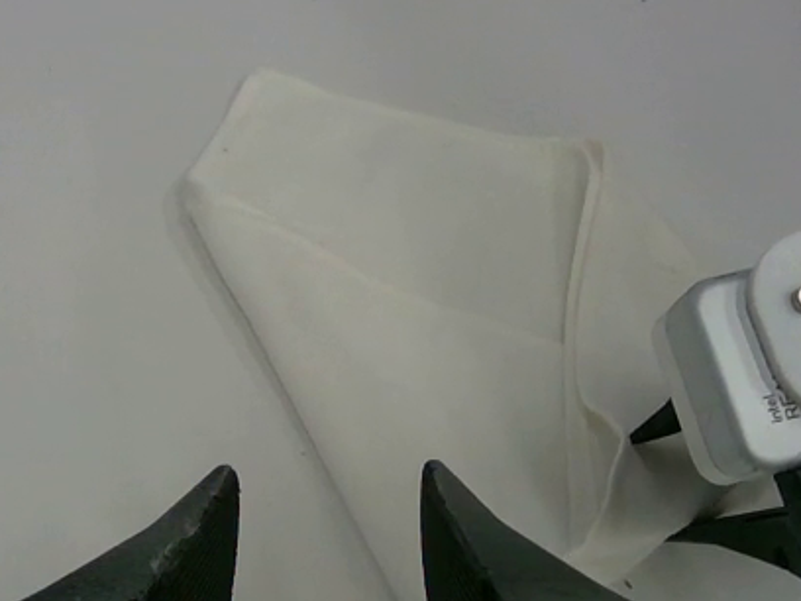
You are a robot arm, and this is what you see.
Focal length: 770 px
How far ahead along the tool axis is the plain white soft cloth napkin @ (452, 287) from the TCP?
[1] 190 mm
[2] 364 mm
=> [1]
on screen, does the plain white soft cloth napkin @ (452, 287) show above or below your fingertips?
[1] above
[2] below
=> [1]
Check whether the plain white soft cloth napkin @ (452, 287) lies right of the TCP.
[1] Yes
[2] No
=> [1]
